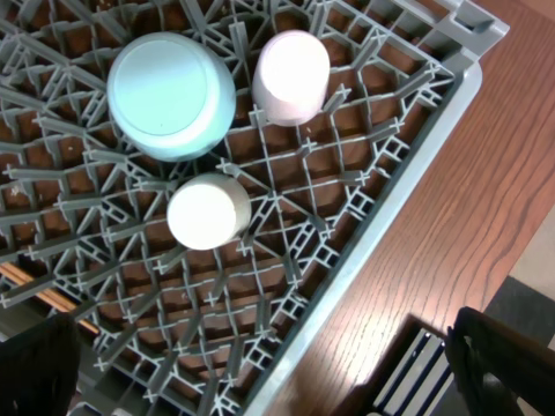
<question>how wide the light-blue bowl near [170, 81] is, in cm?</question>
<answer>~11.2 centimetres</answer>
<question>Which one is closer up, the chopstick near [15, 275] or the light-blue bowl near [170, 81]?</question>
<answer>the light-blue bowl</answer>
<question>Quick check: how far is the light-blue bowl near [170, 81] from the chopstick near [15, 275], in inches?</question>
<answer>~11.2 inches</answer>
